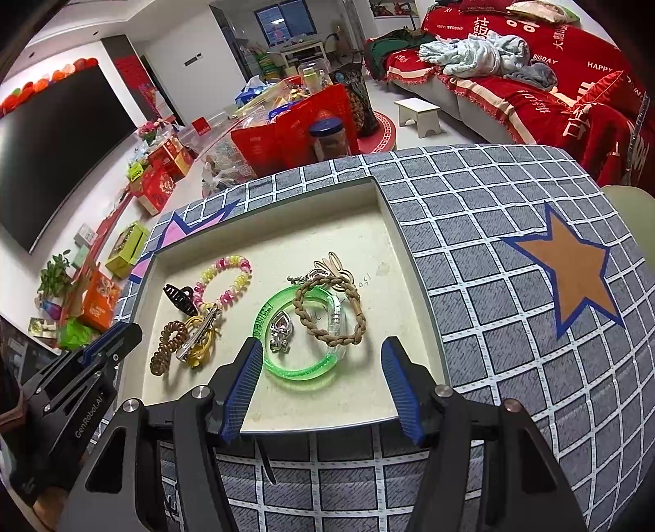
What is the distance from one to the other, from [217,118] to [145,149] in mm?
2116

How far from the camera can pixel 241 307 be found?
0.741 feet

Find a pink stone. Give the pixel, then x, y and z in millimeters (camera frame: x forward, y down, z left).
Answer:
[280, 334], at (192, 42, 31)

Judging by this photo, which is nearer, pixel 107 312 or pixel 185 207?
pixel 185 207

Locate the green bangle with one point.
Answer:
(302, 373)

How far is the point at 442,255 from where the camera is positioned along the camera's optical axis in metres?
0.202

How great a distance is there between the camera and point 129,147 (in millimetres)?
1880

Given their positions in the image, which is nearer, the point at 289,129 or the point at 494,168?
the point at 494,168

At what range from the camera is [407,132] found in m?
1.377

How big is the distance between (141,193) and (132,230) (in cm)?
42.0

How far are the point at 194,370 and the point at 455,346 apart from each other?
0.221 m

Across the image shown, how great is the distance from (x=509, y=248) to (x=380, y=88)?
281.1 cm

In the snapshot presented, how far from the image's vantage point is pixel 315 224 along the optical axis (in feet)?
0.853

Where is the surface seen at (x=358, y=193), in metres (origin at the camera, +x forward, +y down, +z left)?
(0.242, -0.087, -0.038)

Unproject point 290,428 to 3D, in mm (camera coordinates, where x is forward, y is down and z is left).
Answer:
(155, 105, 22)

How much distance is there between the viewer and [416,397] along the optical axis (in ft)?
0.241

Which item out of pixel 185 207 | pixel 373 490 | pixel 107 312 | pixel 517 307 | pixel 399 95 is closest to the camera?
pixel 373 490

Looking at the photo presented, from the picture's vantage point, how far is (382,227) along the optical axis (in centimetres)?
23.6

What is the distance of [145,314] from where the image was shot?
9.78 inches

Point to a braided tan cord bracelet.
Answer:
(332,313)
